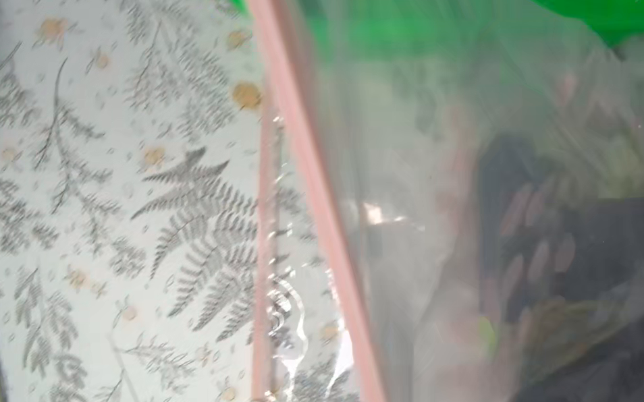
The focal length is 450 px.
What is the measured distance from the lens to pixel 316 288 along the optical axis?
347 mm

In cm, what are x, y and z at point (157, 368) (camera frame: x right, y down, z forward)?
(-11.2, 11.1, 33.7)

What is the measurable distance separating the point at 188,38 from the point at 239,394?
0.257m

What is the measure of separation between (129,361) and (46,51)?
0.729ft

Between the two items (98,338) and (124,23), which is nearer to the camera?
(98,338)

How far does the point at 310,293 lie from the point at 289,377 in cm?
5.8

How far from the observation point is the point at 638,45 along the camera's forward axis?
1.276 ft

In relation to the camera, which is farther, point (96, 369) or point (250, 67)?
point (250, 67)

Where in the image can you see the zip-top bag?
(516, 105)

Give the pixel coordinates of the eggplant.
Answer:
(606, 273)

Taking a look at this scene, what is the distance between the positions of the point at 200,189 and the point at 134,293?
8.3 centimetres

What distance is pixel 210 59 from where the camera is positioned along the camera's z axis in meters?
0.383

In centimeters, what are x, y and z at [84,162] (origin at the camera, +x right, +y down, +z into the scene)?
(-16.7, -2.4, 36.6)

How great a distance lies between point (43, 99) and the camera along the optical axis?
37.5 centimetres

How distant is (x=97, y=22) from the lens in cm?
38.8

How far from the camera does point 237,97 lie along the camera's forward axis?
14.82 inches

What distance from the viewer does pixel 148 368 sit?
33.7 cm

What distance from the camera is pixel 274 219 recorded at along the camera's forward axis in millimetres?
357

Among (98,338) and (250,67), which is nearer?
(98,338)
